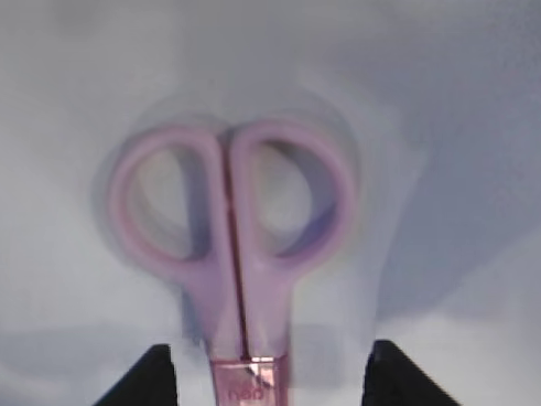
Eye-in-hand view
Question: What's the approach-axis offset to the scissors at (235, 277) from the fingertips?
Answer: 0.8 centimeters.

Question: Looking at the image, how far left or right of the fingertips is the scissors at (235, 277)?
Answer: Left 0.7 centimeters.

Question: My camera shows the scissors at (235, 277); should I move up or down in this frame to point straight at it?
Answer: Up.

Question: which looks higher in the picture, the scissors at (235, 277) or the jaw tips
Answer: The scissors at (235, 277).

